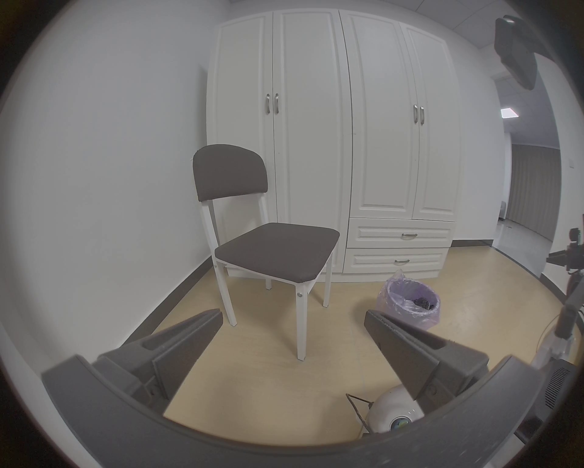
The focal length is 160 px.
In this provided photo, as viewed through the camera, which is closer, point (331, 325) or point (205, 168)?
point (205, 168)

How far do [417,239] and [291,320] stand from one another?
89.3 centimetres

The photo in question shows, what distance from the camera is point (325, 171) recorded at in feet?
2.52

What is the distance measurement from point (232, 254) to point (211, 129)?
0.75m

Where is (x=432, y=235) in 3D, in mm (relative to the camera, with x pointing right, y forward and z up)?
(909, 805, -3)

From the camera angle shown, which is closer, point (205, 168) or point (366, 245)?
point (205, 168)

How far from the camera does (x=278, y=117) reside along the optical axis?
2.256 feet

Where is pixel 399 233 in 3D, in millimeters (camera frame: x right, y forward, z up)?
(645, 834, 8)

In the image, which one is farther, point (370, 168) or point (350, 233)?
point (350, 233)

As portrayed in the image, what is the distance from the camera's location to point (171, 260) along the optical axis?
78.1 cm

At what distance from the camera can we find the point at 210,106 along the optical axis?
68.0cm

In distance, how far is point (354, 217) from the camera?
837 millimetres

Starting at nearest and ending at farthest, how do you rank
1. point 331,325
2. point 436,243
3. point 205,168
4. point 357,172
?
point 205,168, point 331,325, point 357,172, point 436,243

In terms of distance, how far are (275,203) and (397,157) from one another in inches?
28.06

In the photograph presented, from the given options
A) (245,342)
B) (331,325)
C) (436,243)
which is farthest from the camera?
(436,243)

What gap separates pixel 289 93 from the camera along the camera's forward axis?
63.6cm

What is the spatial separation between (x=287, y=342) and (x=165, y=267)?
2.502 feet

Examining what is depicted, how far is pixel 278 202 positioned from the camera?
853 millimetres

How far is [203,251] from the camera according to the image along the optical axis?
110.2 cm

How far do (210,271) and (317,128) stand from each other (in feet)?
3.98

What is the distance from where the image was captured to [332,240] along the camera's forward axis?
58.0 cm

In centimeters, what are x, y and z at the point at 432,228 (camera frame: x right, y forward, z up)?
(89.5, 78.8, 4.5)

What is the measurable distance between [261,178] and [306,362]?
0.83 metres
